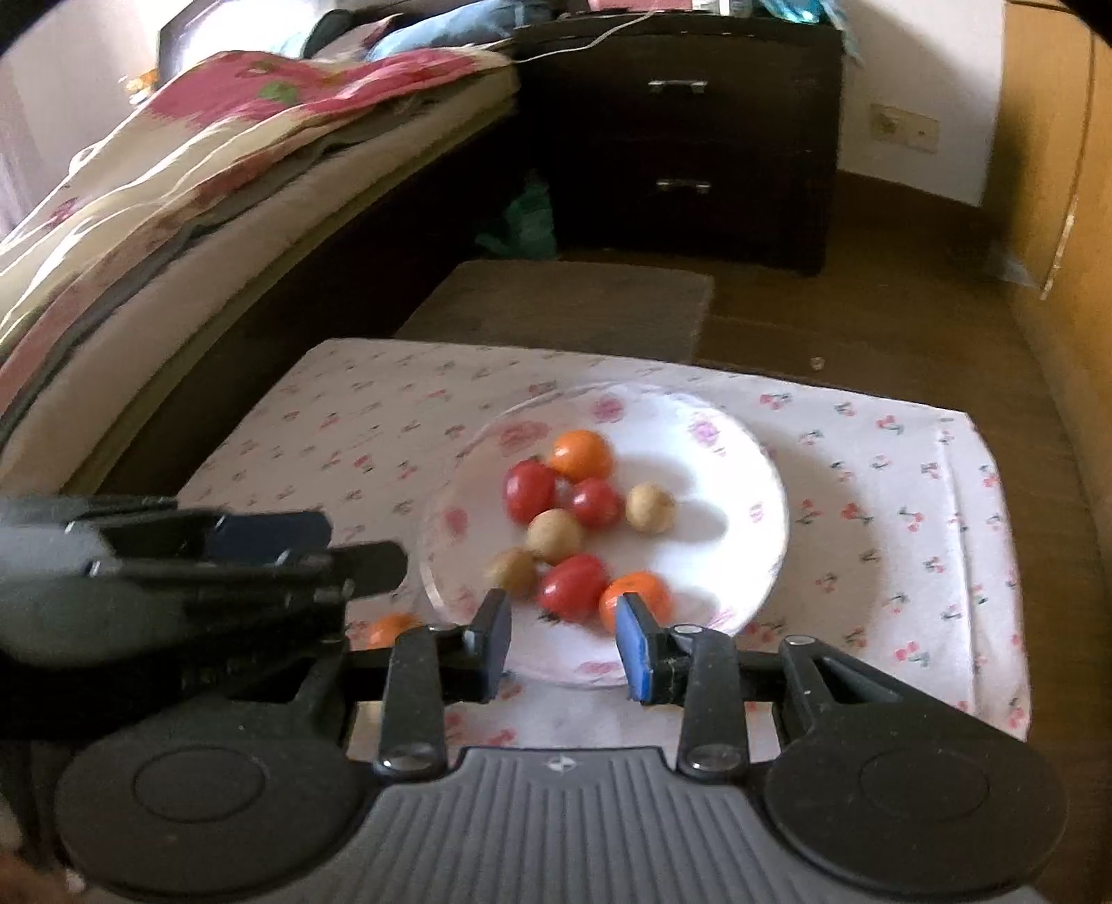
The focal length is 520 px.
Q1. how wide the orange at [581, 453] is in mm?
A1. 35 mm.

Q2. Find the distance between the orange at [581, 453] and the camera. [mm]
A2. 283 mm.

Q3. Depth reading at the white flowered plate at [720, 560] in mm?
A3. 255 mm.

